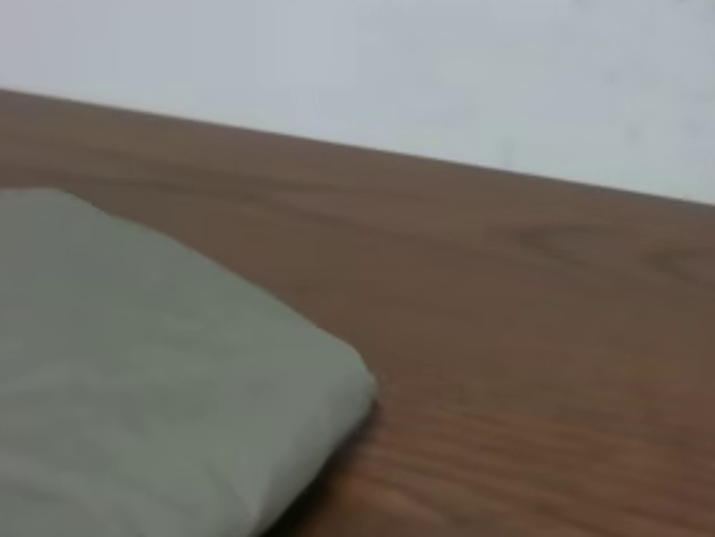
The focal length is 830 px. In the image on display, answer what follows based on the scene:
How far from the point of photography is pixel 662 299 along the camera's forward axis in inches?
18.46

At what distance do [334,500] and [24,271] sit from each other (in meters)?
0.151

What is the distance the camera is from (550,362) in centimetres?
41.4

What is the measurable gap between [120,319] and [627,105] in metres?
0.393

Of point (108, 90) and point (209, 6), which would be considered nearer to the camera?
point (209, 6)

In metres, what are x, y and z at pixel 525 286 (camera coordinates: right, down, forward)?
(0.099, 0.010, 0.479)

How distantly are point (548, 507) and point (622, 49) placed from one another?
35.4 centimetres

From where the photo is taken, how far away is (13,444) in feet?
0.846

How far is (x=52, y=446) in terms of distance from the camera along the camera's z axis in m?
0.258

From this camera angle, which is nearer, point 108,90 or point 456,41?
point 456,41

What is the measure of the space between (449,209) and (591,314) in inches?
5.60

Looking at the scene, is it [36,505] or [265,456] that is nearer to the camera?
[36,505]

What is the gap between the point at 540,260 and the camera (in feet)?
1.654

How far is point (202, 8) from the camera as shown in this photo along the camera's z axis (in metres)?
0.632

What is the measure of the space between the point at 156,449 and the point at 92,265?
122mm

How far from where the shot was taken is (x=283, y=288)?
0.468m

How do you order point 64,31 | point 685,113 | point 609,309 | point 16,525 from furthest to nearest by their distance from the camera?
point 64,31
point 685,113
point 609,309
point 16,525

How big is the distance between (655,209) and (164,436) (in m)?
0.418

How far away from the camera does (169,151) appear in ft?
2.030

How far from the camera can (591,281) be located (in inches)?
19.06

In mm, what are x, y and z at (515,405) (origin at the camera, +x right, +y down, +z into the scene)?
(75, 65, 383)

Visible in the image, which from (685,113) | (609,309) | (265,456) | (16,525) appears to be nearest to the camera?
(16,525)

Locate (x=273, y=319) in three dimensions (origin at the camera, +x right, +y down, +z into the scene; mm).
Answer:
(-31, 21, 342)
